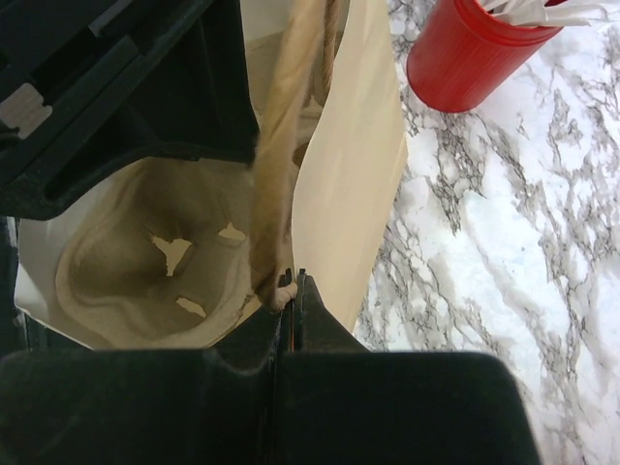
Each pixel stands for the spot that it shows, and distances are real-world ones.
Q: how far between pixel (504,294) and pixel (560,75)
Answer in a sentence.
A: It comes to 27.6 centimetres.
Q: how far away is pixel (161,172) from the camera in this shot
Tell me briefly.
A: 20.1 centimetres, roughly.
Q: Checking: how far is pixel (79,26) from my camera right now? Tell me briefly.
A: About 8.3 centimetres from the camera.
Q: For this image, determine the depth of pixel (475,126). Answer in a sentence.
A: It's 44.6 centimetres away.
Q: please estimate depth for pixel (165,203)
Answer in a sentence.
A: I'd say 20.4 centimetres.
